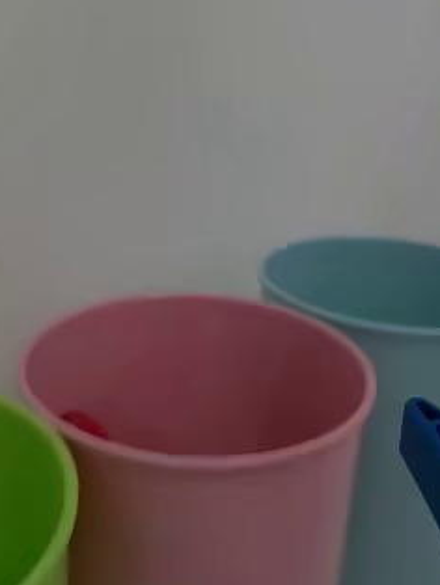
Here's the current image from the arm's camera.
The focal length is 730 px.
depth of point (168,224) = 516 millimeters
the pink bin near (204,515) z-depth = 288 millimeters
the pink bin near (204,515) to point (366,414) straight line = 80 millimeters
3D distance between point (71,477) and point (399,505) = 240 millimeters
